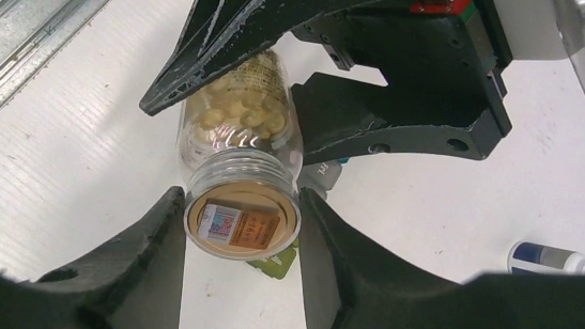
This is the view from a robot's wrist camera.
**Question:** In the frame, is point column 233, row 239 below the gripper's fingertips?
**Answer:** yes

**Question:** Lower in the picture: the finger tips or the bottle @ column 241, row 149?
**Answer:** the finger tips

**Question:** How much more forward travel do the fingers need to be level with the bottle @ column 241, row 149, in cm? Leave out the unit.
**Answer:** 0.9

